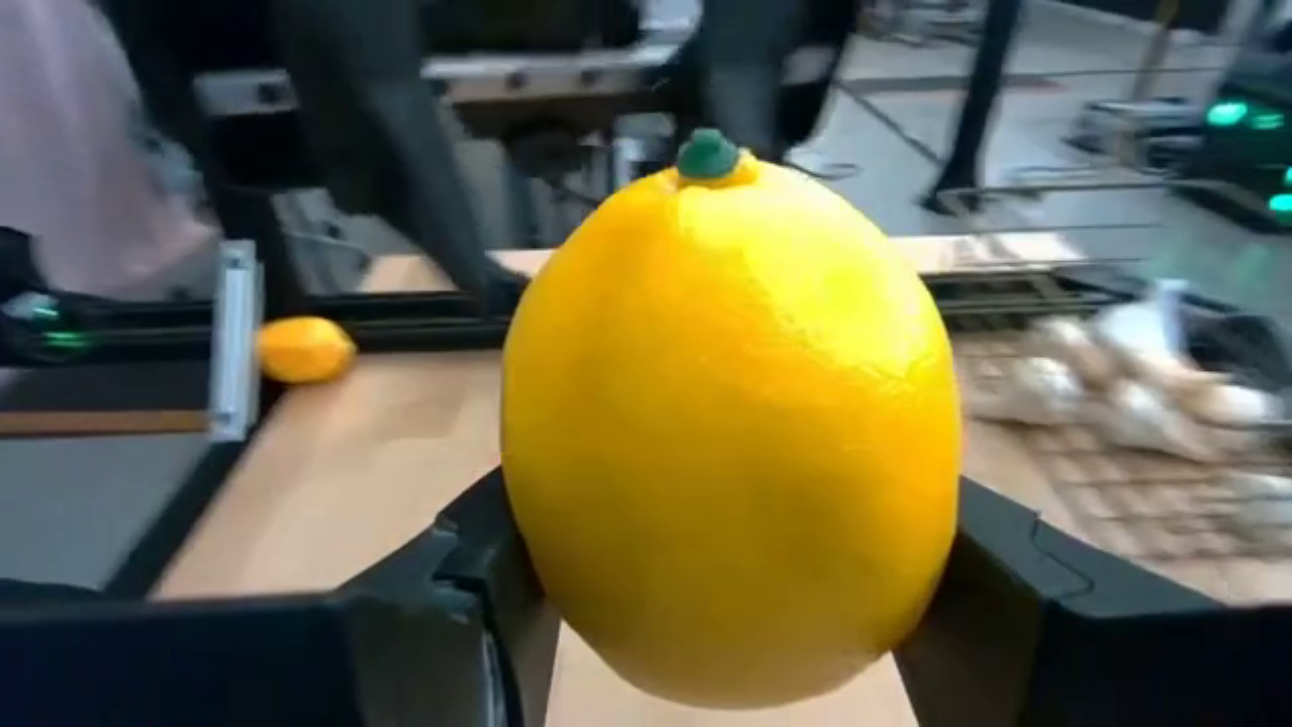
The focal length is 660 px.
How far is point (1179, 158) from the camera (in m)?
3.043
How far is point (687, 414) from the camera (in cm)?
6.6
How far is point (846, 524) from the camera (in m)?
0.067
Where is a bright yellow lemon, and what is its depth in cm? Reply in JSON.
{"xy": [731, 433], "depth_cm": 6.6}
